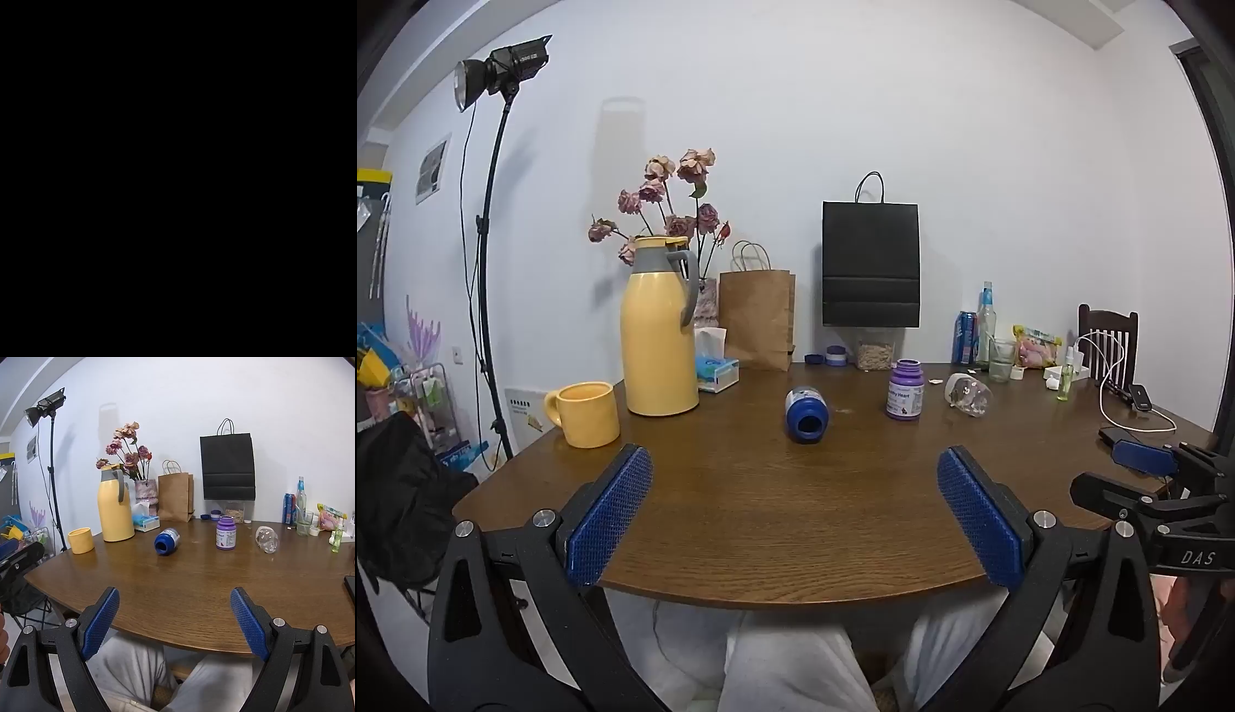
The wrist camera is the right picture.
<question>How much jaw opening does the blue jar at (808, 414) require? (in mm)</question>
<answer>64 mm</answer>
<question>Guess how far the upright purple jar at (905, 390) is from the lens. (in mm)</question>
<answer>545 mm</answer>
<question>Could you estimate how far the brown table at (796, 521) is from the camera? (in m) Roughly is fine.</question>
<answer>0.31 m</answer>
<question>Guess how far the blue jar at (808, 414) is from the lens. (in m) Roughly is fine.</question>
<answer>0.46 m</answer>
